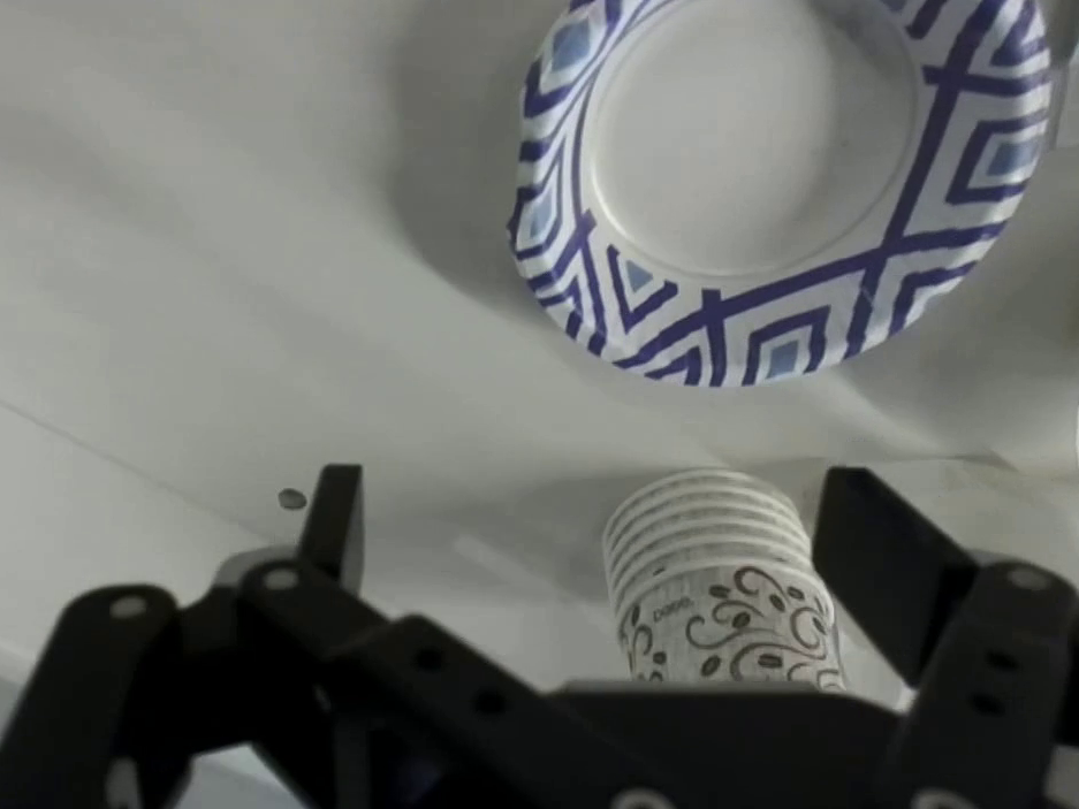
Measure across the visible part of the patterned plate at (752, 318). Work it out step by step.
Actual size ≈ 15.6 cm
Edge pixels: (517, 193), (1021, 193)
Size in pixels = 1021 - 517 = 504 px
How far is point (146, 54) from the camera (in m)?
0.276
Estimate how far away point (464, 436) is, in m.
0.375
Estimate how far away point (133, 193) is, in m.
0.310
